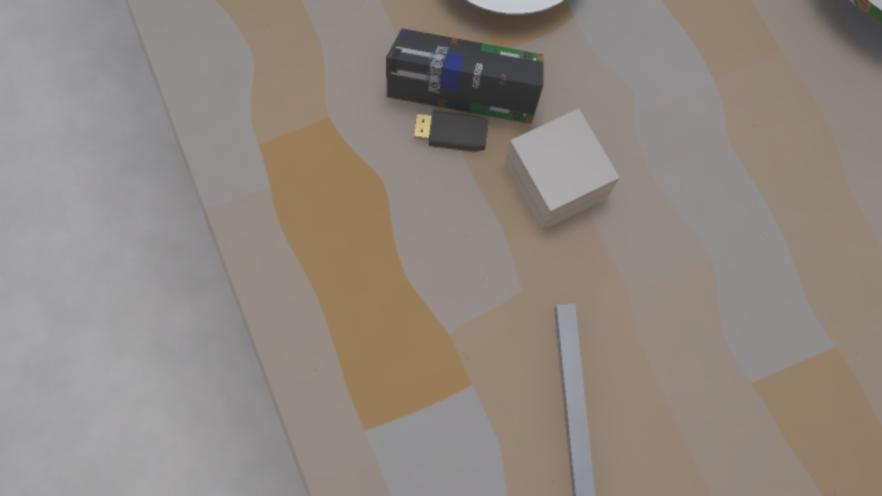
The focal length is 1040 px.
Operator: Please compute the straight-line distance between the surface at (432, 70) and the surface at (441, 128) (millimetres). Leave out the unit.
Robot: 42
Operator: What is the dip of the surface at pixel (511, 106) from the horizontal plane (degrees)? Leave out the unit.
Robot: 90
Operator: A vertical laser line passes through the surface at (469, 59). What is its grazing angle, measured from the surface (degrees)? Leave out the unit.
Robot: 42
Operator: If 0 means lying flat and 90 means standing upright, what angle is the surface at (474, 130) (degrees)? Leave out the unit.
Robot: 2
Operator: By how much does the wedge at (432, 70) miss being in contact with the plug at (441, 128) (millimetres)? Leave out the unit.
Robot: 4
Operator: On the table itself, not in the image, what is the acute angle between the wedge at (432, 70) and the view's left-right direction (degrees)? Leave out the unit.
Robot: 10
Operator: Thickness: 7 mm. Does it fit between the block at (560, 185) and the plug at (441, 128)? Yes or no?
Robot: yes
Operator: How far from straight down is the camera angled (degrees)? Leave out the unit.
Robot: 17
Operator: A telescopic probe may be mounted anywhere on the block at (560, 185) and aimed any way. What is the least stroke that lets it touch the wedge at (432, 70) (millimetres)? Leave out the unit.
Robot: 15
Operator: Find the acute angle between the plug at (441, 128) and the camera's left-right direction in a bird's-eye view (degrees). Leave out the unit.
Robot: 7
